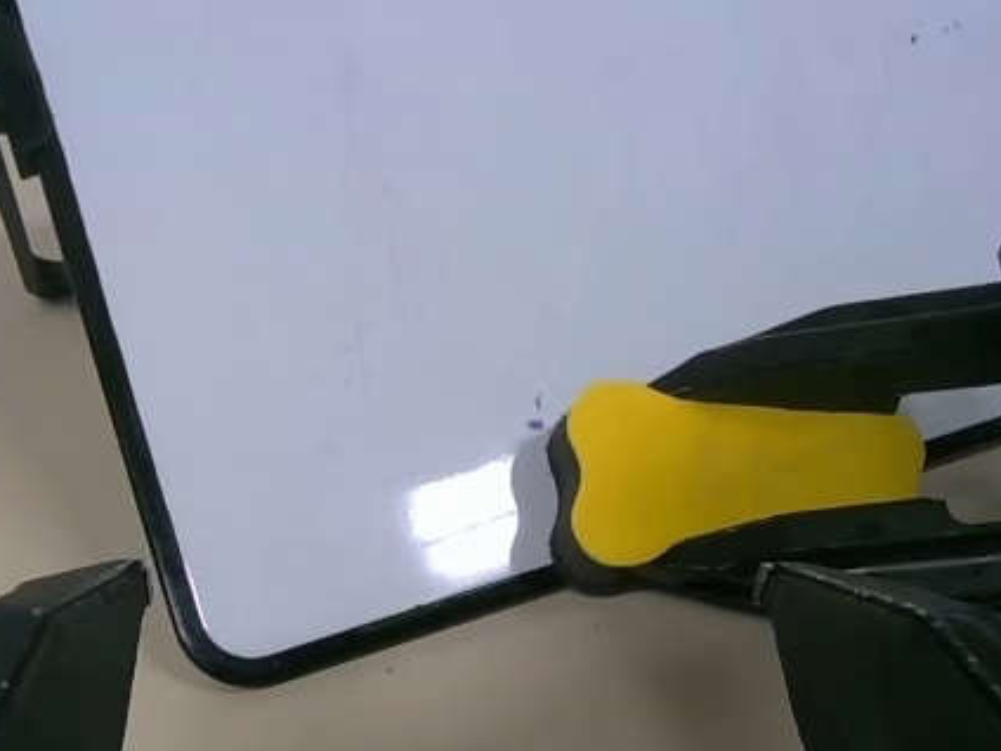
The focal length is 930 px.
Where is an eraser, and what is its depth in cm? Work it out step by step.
Location: (725, 475)
Edge pixels: (558, 487), (919, 487)
Apparent size = 919 - 558 = 361 px
True size ≈ 6.7 cm
Depth = focal length · true size / apparent size = 930 · 6.7 / 361 = 17.3 cm
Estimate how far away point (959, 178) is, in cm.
22.7
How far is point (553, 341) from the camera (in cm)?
19.0
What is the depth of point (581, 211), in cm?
20.0
